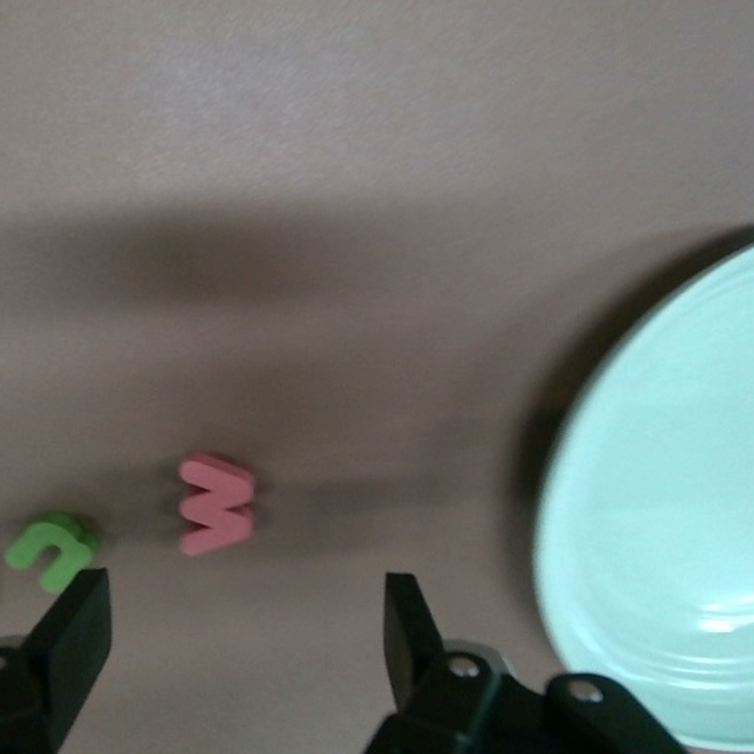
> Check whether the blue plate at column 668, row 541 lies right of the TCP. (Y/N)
Y
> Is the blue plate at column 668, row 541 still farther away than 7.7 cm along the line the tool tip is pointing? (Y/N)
N
